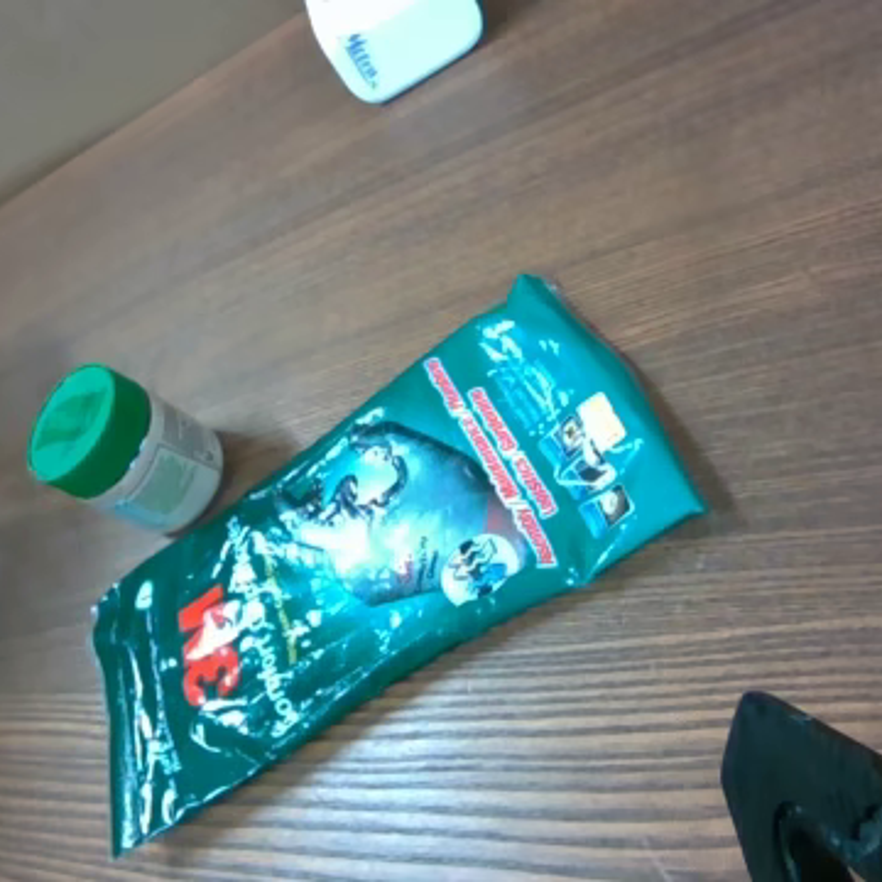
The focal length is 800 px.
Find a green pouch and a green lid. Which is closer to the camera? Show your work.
Green pouch: pixel (493, 481), depth ~ 32.1 cm
Green lid: pixel (91, 427), depth ~ 38.1 cm
Comparison: 32.1 < 38.1
Answer: green pouch
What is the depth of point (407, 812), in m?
0.30
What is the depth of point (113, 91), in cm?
69.5
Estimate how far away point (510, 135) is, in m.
0.42
